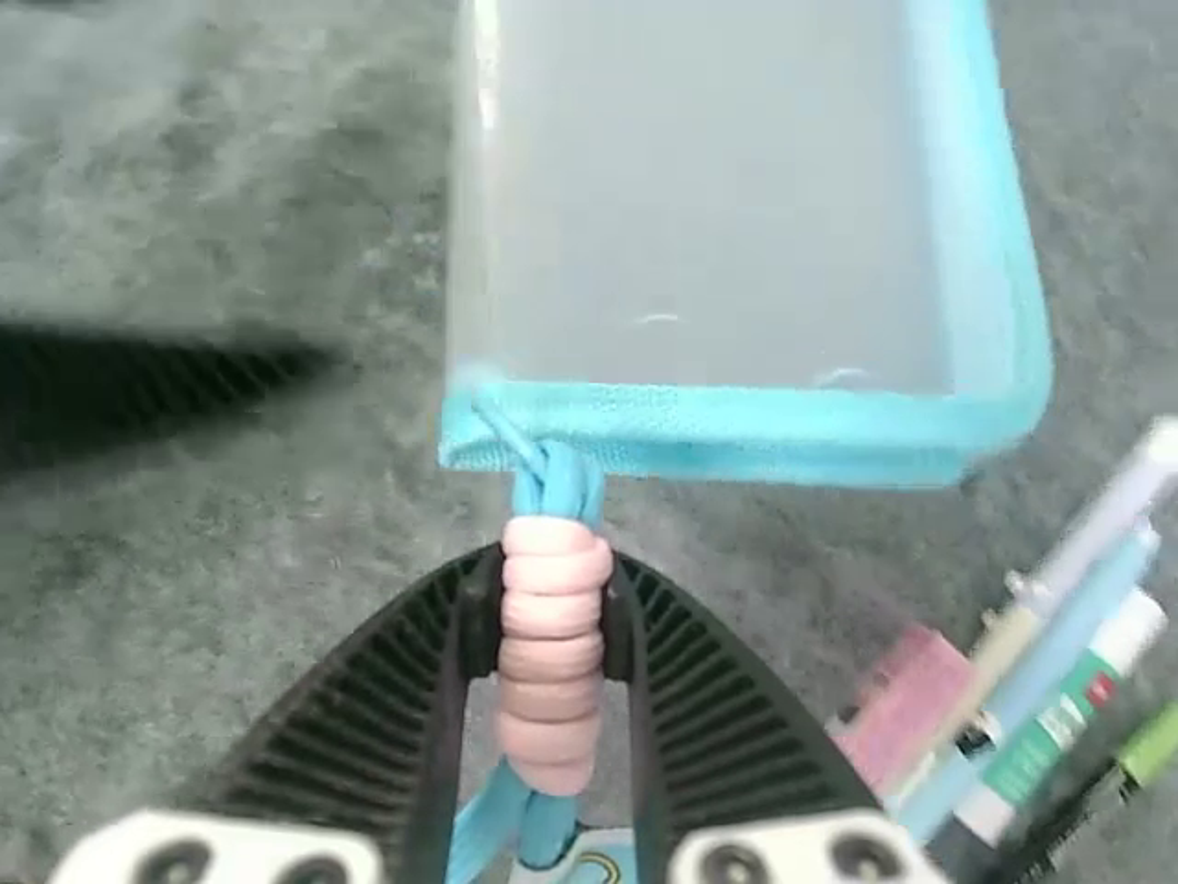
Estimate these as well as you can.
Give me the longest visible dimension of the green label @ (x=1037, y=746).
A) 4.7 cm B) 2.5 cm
A) 4.7 cm
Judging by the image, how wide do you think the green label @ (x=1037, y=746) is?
1.3 cm.
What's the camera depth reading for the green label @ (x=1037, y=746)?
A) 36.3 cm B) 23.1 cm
B) 23.1 cm
